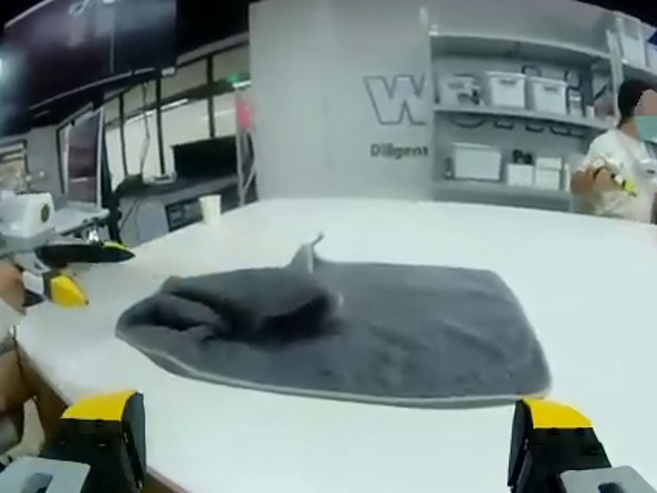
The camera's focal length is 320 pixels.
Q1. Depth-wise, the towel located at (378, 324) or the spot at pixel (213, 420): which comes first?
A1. The spot at pixel (213, 420).

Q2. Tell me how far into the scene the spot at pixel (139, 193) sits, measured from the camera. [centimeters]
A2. 226.5 cm.

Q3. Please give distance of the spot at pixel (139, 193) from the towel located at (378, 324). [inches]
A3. 98.9 in.

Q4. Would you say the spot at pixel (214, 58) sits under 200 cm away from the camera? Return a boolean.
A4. False

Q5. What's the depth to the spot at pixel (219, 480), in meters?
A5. 0.183 m.

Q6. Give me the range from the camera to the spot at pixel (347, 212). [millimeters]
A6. 1043 mm.

